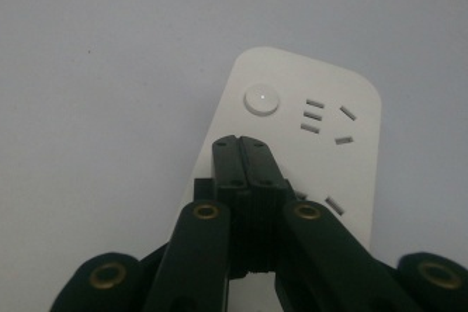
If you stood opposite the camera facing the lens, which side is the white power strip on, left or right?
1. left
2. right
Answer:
1. left
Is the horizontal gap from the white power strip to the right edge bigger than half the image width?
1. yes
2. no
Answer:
2. no
